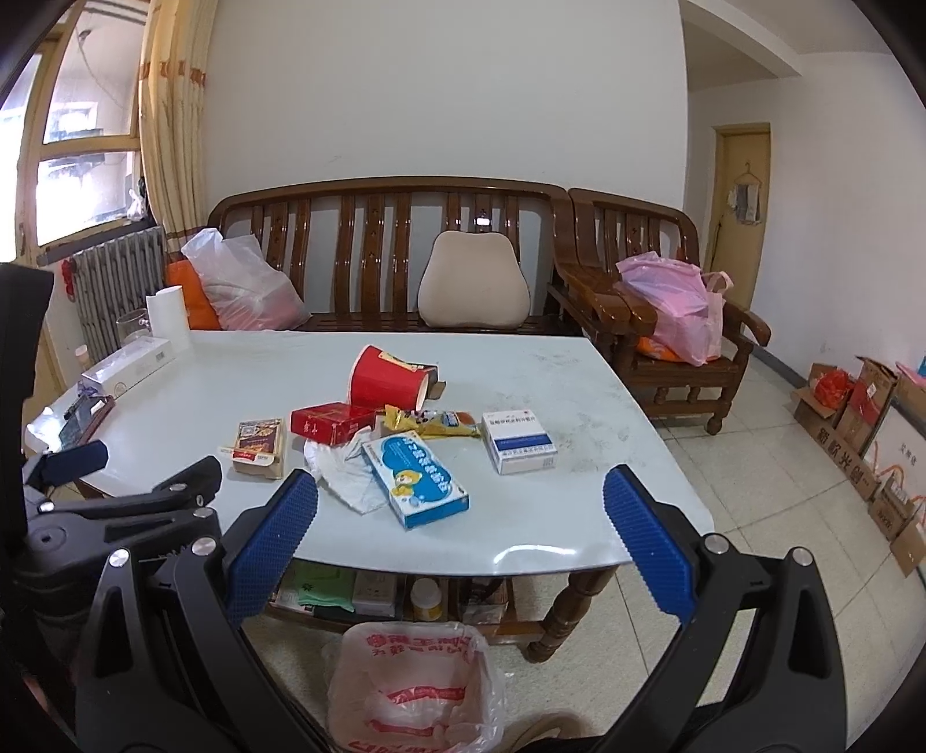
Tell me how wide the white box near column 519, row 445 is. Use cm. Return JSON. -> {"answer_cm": 6.7}
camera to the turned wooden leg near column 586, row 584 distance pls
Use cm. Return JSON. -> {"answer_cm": 38.2}
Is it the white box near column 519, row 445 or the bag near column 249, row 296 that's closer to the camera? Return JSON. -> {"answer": "white box"}
